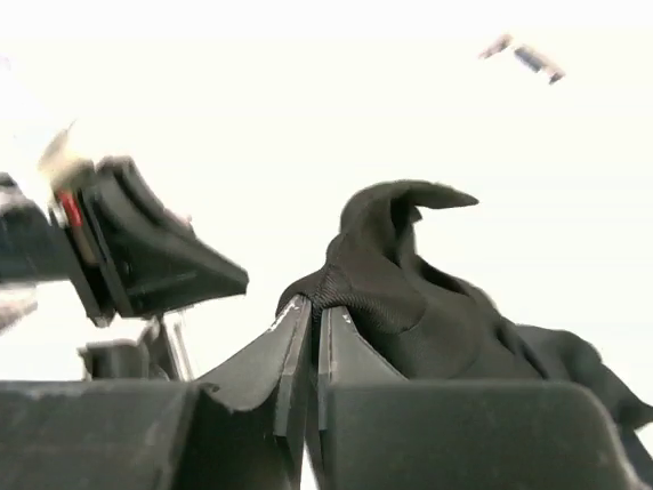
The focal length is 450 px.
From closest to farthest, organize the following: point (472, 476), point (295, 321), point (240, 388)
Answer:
point (472, 476) → point (240, 388) → point (295, 321)

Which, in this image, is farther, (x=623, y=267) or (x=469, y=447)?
(x=623, y=267)

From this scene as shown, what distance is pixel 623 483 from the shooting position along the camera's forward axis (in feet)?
0.099

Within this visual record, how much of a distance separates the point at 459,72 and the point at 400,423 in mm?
890

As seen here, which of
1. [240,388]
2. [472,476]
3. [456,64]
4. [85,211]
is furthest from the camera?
[456,64]

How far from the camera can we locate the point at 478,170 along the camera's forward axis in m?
0.698

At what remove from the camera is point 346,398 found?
0.127 feet

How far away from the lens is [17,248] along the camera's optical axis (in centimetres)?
27.9

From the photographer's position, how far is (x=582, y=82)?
0.721 m

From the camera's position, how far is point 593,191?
2.059 feet

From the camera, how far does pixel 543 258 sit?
588mm

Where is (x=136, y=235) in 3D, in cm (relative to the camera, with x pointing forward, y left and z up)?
(29.0, 12.2, 0.6)

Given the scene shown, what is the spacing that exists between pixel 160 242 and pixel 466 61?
723 millimetres

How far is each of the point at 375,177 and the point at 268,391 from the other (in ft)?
2.251

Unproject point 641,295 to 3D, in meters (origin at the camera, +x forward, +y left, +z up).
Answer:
(0.538, -0.390, -0.062)

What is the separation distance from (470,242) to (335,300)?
0.529 metres

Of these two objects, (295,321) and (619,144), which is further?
(619,144)

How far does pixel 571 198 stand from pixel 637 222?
0.089 metres

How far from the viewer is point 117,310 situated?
12.10 inches

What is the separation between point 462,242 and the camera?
63.2cm

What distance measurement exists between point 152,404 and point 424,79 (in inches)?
34.46

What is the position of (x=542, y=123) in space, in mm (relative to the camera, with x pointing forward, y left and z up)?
(713, -348, 194)

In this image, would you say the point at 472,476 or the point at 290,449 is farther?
the point at 290,449
